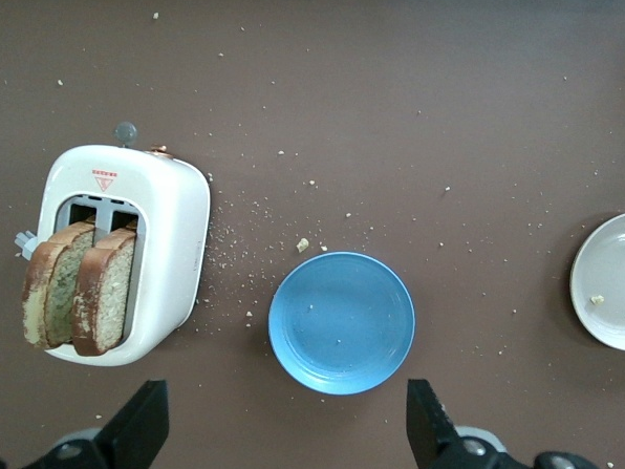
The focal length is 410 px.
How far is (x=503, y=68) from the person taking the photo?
1.794 ft

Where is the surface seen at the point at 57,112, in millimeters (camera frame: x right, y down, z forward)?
(-340, -162, 538)

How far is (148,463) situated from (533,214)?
573 millimetres

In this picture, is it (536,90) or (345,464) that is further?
(345,464)

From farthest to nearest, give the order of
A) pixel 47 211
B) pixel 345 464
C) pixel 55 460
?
pixel 345 464, pixel 47 211, pixel 55 460

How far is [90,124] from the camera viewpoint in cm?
54.0

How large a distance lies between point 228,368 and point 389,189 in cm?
33.8

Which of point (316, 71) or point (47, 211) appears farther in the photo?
point (316, 71)

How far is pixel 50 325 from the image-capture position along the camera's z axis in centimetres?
34.9

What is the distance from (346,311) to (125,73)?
0.436 m

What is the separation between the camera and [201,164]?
1.800 feet

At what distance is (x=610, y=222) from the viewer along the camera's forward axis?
0.543 metres

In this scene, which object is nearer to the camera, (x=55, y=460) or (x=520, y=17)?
(x=55, y=460)

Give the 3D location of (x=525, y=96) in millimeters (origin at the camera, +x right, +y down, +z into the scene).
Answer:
(292, -189, 550)

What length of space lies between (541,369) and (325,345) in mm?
316

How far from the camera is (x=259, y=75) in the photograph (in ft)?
1.773

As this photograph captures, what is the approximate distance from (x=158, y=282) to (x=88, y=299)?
8.3 centimetres

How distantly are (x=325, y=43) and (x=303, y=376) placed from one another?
45.0 cm

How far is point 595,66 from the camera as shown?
1.800 feet

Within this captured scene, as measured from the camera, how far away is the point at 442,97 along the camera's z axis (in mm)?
548

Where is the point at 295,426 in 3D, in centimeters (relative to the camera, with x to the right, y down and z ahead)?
(-2.5, 27.6, 58.2)

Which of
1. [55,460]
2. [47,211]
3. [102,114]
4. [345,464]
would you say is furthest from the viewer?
[345,464]

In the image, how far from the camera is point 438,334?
575 mm
